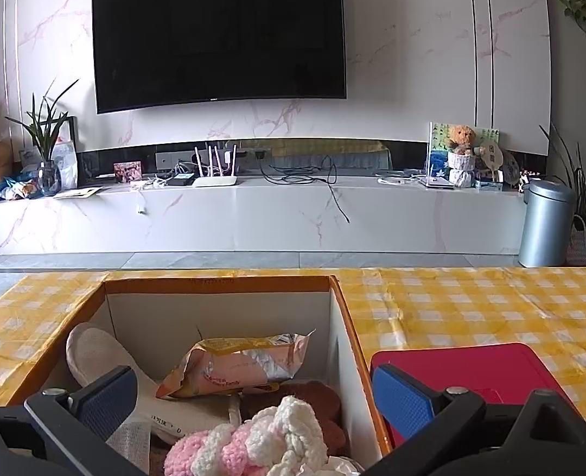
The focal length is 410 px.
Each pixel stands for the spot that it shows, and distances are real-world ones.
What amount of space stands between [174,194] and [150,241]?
0.270 m

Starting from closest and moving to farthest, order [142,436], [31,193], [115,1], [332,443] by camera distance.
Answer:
[142,436] → [332,443] → [115,1] → [31,193]

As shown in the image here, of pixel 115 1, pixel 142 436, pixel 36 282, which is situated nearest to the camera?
pixel 142 436

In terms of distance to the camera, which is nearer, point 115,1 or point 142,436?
point 142,436

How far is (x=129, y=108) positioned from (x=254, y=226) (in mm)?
845

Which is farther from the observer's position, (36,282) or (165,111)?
(165,111)

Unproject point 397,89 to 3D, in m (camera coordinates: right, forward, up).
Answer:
(0.517, 1.851, 0.726)

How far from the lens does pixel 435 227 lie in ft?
5.943

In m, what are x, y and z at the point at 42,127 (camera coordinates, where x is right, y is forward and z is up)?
(-1.300, 1.791, 0.618)

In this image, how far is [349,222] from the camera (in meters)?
1.803

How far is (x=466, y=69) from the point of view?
5.918ft

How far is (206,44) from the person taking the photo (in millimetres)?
1690

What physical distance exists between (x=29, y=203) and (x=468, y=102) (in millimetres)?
2305

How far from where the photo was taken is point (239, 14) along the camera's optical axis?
163.9 cm

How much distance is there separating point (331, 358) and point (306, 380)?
0.037 metres

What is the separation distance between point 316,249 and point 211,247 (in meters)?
0.476

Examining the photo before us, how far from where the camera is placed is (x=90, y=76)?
1813 mm

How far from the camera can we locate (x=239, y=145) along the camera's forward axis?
1.956m

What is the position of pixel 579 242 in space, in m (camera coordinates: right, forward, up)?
(1.455, 1.678, 0.012)

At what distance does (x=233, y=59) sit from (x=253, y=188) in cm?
61.1

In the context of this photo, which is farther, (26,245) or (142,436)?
(26,245)

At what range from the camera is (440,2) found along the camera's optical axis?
66.62 inches

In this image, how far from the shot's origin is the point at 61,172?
6.244ft
